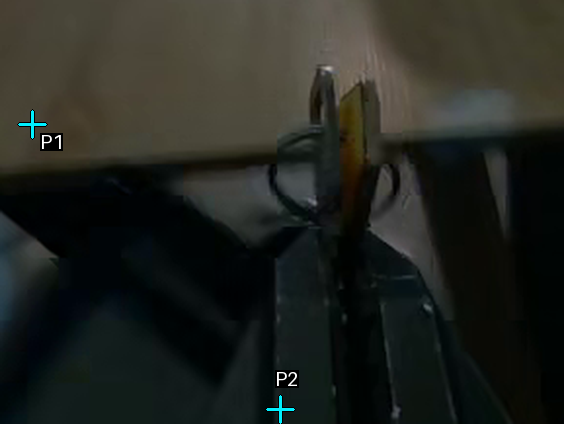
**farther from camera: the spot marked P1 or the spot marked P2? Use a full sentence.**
As for the spot marked P1 and the spot marked P2, the farther away is the spot marked P1.

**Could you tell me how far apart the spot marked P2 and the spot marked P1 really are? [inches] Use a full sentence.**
The spot marked P1 lies at a distance from the spot marked P2 of about 12.2 in.

